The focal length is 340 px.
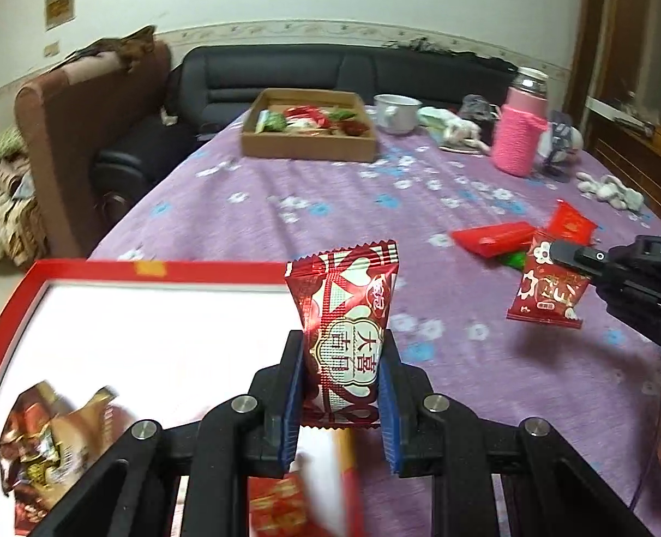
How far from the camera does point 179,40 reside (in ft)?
4.58

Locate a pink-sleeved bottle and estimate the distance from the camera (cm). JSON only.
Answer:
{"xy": [518, 128], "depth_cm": 43.6}

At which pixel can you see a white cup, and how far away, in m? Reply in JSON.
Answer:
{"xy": [396, 112], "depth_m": 0.535}

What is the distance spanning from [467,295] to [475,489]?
9.60 inches

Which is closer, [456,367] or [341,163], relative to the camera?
[456,367]

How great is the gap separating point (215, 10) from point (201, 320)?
5.986ft

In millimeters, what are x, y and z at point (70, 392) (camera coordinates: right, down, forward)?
(-171, 84, 162)

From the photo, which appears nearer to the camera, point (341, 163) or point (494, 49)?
point (341, 163)

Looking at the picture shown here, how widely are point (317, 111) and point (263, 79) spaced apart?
995 mm

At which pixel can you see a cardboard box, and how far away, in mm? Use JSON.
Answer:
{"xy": [309, 140], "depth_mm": 442}

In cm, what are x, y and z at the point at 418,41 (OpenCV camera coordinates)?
(43.4, -113.0, 136.8)

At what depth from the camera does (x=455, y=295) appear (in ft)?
0.90

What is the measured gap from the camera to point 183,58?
4.364 feet

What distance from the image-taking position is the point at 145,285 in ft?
0.77

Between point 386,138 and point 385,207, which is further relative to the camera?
point 386,138

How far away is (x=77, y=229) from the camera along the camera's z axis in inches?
41.81

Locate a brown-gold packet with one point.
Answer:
(49, 446)

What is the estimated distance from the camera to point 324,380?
10.8cm

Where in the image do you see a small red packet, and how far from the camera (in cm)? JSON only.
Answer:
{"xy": [545, 292], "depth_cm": 19.5}

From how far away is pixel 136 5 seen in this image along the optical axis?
1.22 metres

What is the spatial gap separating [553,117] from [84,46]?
240.4cm

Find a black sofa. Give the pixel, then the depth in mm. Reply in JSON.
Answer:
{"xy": [300, 75], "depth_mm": 1328}

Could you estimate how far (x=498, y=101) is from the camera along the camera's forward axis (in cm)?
136.0
